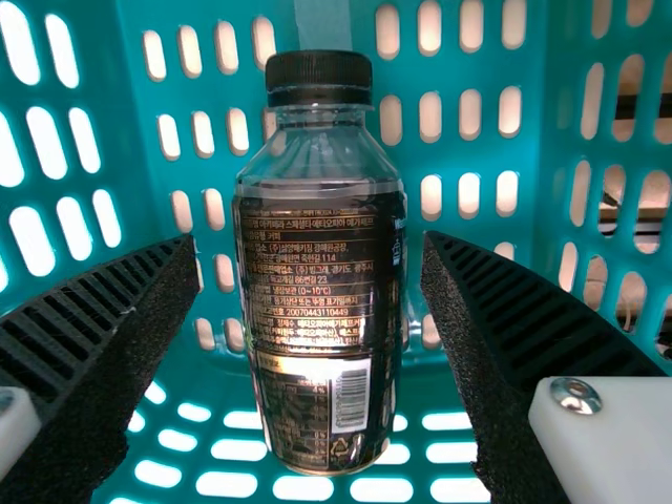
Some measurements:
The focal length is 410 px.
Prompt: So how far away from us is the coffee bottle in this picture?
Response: 14.5 centimeters

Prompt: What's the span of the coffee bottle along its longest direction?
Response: 16.3 centimeters

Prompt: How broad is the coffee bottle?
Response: 6.3 centimeters

